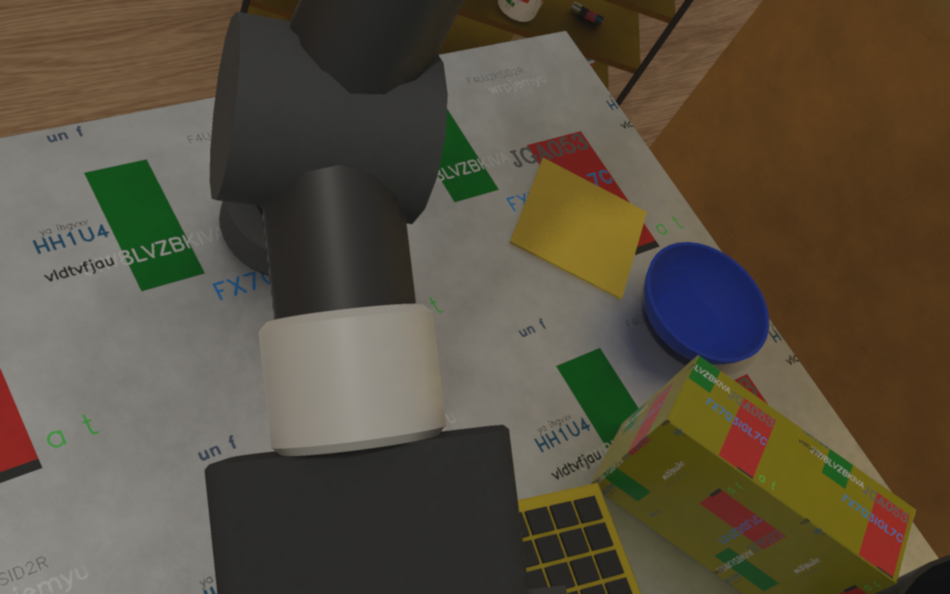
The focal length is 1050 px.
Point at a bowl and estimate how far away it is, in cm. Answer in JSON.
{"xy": [705, 304], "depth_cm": 85.5}
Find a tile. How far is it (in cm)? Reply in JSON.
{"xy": [580, 228], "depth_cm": 85.1}
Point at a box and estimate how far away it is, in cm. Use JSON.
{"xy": [752, 492], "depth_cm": 65.1}
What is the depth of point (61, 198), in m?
0.700
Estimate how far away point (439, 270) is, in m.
0.781
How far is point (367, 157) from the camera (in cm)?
35.7
